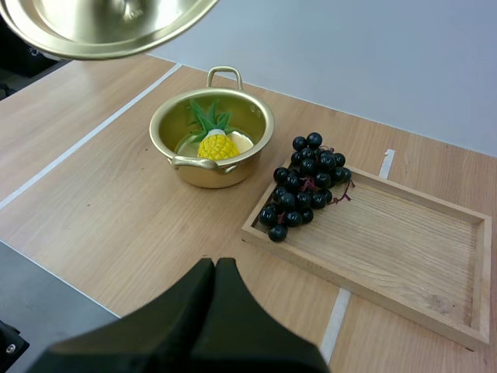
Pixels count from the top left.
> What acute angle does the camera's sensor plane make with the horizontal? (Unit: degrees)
Around 40 degrees
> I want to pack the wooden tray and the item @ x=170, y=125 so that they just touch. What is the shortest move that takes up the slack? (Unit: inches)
Around 1.5 inches
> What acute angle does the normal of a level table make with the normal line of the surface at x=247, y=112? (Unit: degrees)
Around 81 degrees
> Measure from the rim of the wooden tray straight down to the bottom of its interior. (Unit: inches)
Around 0.6 inches
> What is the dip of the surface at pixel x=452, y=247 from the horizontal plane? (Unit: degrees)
Around 1 degree
